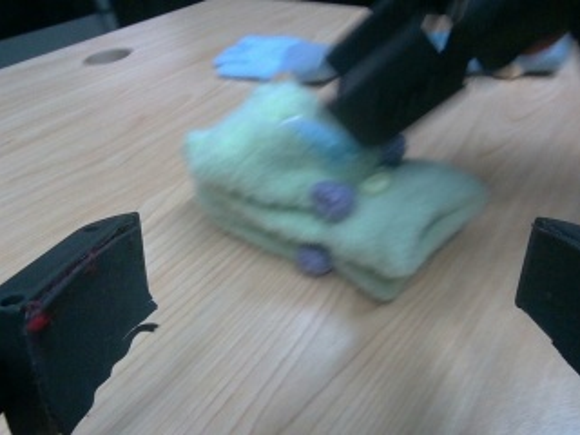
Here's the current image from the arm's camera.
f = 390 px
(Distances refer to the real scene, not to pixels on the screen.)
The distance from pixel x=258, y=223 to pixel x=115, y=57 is 35.2 centimetres.
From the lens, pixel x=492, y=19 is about 9.2 centimetres away.
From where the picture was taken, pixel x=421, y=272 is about 16.1 centimetres away.
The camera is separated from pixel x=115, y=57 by 41.9 centimetres.
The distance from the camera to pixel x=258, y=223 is 16.6 centimetres.
